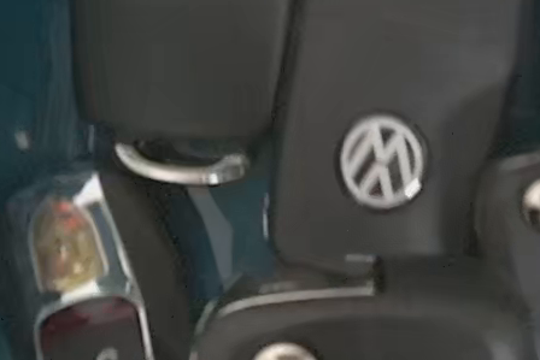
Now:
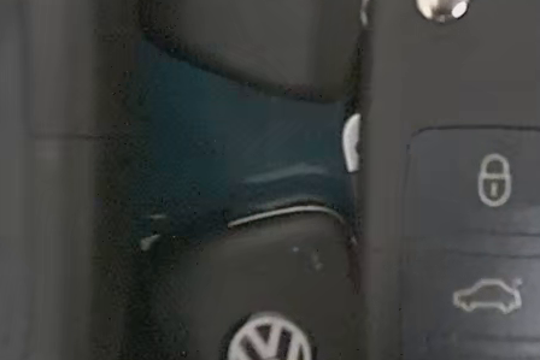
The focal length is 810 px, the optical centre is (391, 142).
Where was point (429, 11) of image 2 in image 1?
[537, 227]
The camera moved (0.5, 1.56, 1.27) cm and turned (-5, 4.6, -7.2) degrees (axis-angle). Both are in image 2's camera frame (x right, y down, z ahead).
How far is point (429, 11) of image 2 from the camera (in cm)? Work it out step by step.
Same point in image 1: (537, 227)
Lens distortion: small, but non-square pixels can throw off triangulation
Estimated depth ≈ 9.2 cm
